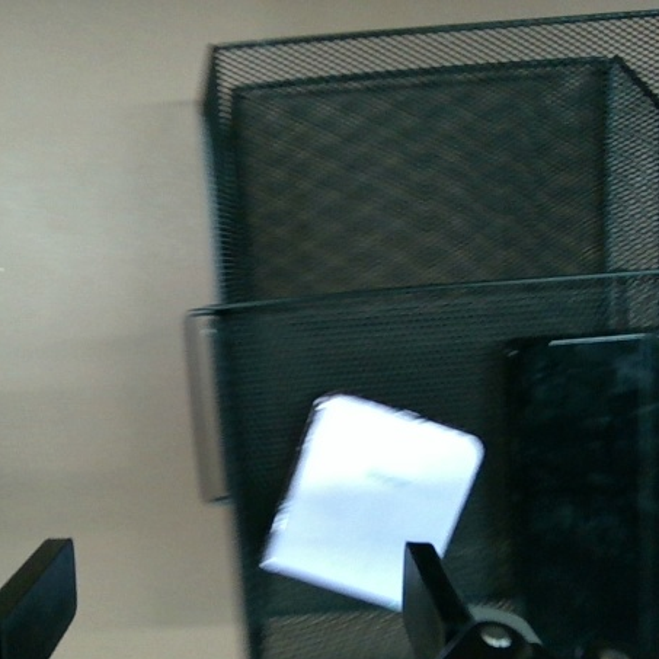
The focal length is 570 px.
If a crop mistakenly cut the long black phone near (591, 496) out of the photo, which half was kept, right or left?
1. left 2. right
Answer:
1
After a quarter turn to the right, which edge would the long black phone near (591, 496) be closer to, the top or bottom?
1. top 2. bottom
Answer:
2
